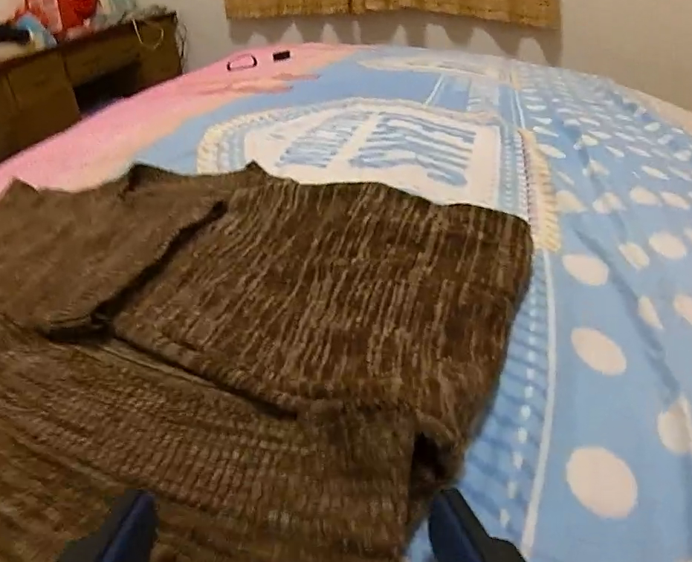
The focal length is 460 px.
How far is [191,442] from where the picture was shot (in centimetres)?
14.0

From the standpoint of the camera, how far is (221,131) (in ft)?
1.52

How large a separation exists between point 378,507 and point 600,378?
118 millimetres

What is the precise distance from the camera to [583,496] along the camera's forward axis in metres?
0.13

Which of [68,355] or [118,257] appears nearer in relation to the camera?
[68,355]

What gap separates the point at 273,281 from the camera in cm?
20.8

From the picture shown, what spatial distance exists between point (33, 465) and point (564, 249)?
293 mm

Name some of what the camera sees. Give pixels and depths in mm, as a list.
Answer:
- sweater (303, 288): 202 mm
- wooden desk (58, 87): 1413 mm

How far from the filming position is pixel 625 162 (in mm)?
408

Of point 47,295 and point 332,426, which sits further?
point 47,295

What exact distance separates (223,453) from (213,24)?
8.030 ft

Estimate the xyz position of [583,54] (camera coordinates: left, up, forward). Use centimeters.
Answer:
(-107.2, 107.0, 166.5)

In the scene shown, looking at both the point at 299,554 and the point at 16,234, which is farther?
the point at 16,234

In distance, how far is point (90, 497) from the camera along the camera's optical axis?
120 millimetres

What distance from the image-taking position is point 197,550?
107 mm

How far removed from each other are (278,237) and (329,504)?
151 millimetres

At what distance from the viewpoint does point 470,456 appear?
5.58 inches

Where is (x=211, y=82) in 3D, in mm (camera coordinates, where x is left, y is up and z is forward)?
(232, 382, 766)
